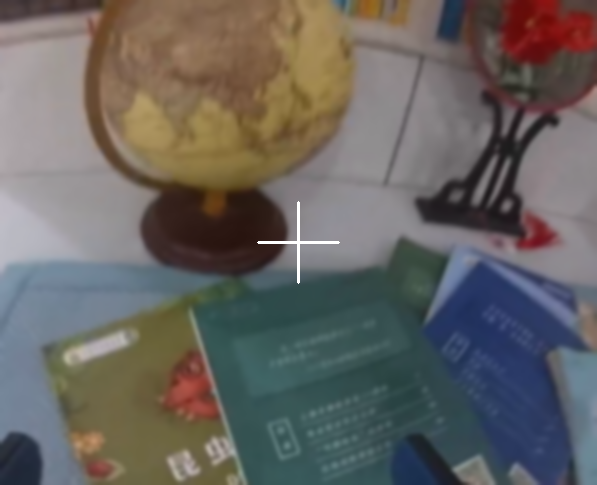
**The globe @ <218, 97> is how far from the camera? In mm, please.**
226 millimetres

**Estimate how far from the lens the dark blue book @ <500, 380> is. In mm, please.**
298 millimetres

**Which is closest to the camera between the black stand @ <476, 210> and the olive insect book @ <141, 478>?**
the olive insect book

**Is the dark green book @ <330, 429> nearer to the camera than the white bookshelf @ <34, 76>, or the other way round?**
the dark green book

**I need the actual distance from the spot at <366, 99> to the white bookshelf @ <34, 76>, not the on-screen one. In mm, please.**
345 millimetres

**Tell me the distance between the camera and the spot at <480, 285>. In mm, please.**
376 millimetres

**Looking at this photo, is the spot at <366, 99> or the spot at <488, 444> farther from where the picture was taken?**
the spot at <366, 99>

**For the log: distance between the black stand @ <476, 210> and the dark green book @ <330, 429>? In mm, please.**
355 millimetres

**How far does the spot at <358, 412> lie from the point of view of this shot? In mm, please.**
265 millimetres

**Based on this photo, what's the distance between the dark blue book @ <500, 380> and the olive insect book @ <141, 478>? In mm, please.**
266 millimetres

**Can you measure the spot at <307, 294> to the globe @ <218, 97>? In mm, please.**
171 millimetres

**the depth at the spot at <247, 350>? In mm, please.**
290 millimetres

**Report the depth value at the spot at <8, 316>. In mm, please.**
282 millimetres

